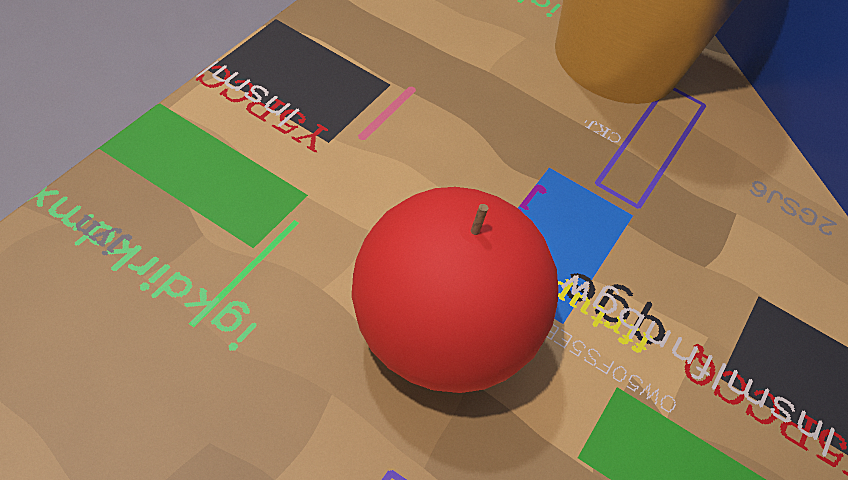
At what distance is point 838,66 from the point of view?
34.0 centimetres

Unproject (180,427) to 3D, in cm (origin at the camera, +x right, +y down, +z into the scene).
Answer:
(-6.8, 5.2, 24.8)

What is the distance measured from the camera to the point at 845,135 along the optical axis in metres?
0.342

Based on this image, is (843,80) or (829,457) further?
(843,80)

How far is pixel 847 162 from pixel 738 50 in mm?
76

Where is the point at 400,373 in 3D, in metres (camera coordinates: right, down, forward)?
(-0.007, 0.037, 0.249)

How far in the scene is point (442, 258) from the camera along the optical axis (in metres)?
0.232

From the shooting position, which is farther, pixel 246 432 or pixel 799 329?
pixel 799 329

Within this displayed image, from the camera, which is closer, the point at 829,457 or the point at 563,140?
the point at 829,457

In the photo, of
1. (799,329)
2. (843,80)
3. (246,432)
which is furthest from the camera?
(843,80)

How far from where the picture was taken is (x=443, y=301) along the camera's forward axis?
9.05 inches

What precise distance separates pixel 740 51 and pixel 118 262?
27.6 centimetres

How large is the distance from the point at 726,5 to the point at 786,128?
2.93 inches

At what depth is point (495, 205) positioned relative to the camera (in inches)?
9.75

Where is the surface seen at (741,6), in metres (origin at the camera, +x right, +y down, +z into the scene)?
(0.138, -0.102, 0.386)

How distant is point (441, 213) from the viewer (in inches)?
9.49

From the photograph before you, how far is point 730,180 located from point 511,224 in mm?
144

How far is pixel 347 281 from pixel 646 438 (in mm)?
106

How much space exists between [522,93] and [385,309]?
0.153 metres

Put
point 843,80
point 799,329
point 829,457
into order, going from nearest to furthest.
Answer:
point 829,457
point 799,329
point 843,80

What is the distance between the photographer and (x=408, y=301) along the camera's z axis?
0.763 ft

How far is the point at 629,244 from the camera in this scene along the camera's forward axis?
319mm

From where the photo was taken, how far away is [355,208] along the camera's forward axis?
30.7cm
